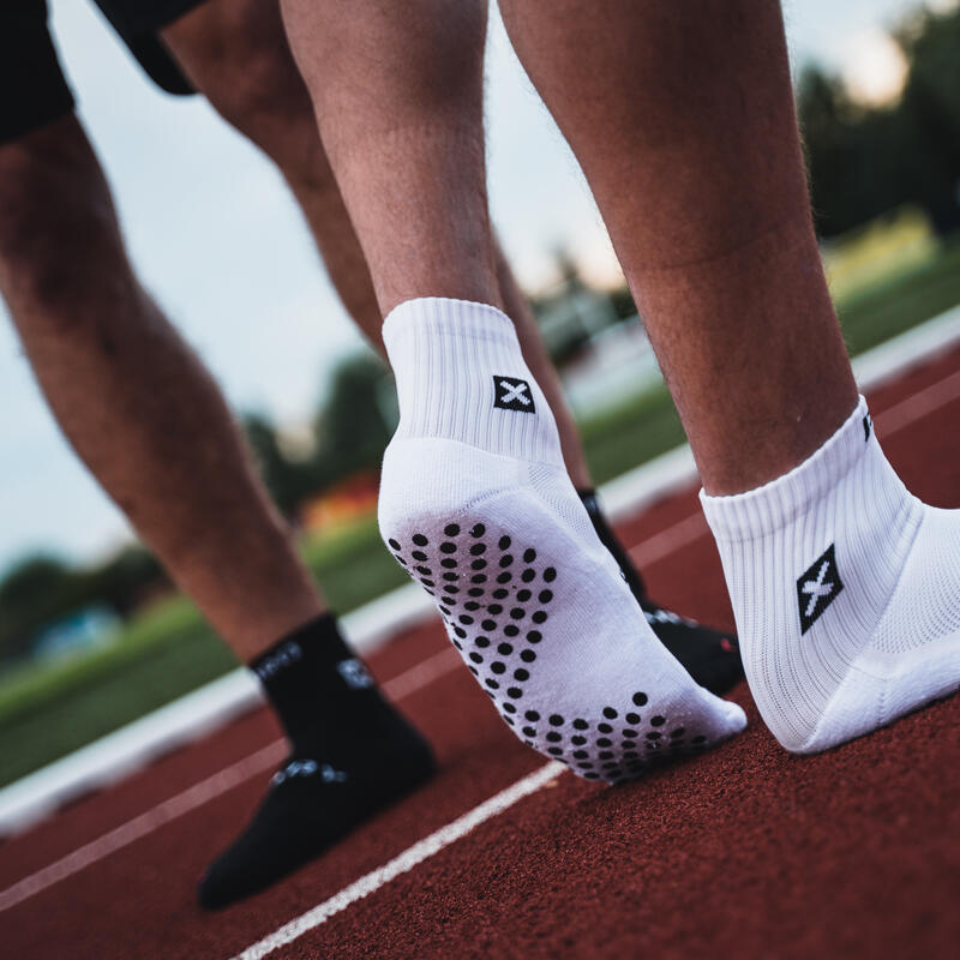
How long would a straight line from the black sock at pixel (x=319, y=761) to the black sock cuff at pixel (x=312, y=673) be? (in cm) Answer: 6.7 centimeters
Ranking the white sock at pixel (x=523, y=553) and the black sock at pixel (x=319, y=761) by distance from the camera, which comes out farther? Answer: The black sock
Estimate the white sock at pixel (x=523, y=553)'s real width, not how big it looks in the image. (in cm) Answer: 9.9 centimeters
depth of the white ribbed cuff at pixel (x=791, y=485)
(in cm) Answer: 89.2 centimeters
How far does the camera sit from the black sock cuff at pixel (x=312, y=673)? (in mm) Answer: 1255 millimeters
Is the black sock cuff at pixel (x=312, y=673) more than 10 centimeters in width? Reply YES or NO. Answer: NO
